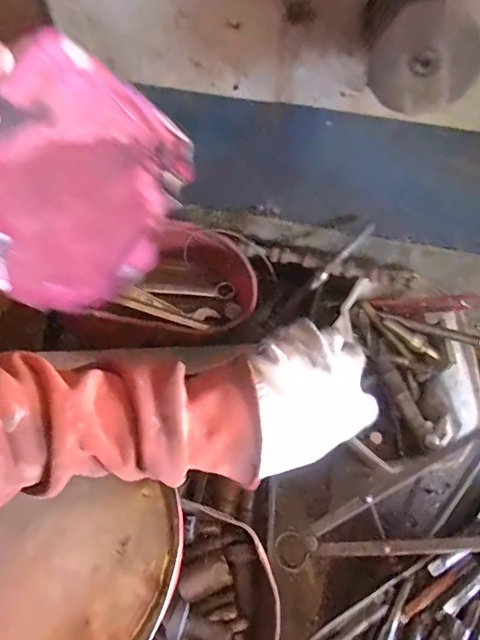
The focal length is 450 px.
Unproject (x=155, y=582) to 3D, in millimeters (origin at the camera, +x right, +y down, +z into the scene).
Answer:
(-56, 173, 290)

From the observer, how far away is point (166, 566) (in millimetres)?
294

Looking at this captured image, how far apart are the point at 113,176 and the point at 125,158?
0.052ft

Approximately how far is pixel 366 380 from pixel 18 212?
1.065 feet

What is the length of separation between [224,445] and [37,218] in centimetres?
20.2

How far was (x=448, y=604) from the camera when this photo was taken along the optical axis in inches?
11.65

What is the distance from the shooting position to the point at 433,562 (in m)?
0.307

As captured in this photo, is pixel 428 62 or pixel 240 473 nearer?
pixel 428 62

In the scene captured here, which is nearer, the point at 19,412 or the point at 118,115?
the point at 19,412

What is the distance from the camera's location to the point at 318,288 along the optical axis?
43.0 centimetres

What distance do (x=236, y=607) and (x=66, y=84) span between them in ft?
1.194

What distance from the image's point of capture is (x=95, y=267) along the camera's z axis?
37.7cm

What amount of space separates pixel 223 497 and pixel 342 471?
0.111 metres

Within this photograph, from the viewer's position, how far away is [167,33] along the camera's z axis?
0.985ft

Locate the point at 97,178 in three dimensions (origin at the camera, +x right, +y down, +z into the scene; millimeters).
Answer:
(-104, -103, 329)

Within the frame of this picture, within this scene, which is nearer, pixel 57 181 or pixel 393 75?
pixel 393 75

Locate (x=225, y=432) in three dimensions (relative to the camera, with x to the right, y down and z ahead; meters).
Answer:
(-0.009, 0.074, 0.291)

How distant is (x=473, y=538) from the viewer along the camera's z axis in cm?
30.8

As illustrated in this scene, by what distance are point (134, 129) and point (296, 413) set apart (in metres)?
0.237

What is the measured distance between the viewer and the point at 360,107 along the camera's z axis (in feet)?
1.002

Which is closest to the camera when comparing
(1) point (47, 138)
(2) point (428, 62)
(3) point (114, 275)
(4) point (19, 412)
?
(2) point (428, 62)

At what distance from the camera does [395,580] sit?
0.994 ft

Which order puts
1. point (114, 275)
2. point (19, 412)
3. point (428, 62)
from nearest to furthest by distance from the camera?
point (428, 62) → point (19, 412) → point (114, 275)
